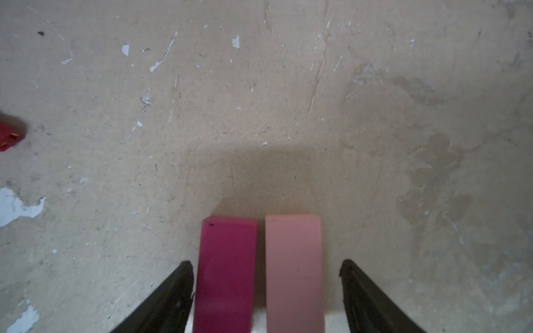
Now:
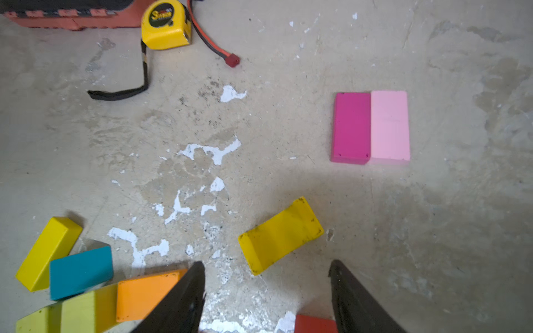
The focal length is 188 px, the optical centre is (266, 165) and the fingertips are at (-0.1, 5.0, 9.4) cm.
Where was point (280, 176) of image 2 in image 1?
out of view
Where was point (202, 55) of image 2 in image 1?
out of view
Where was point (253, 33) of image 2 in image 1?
[50, 67]
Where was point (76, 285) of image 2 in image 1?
out of view
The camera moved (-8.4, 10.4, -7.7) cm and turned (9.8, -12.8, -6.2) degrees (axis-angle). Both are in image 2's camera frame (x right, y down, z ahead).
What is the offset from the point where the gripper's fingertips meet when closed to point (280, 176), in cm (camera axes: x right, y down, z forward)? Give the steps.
Same point in image 1: out of view, so can't triangulate
Depth: about 17.6 cm
Right of the camera = (x - centre x) * depth / focal length = (280 - 266) * 17.6 / 188 = 1.3 cm
Down from the camera = (y - centre y) * depth / focal length = (176 - 165) * 17.6 / 188 = 1.0 cm
Offset = (right, down, depth) - fingertips = (1.3, 1.0, 17.6) - (-0.1, 5.0, 9.4) = (1.4, -4.0, 8.2) cm
Is that point where the fingertips would close? no
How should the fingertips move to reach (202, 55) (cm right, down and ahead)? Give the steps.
Same point in image 1: out of view, so can't triangulate
Depth: about 23.4 cm
Right of the camera: about -7.9 cm
Down from the camera: about -12.9 cm
Offset = (right, down, depth) - fingertips = (-7.9, -12.9, 23.4) - (-0.1, 5.0, 9.4) = (-7.8, -17.9, 14.0) cm
Is that point where the fingertips would close? no
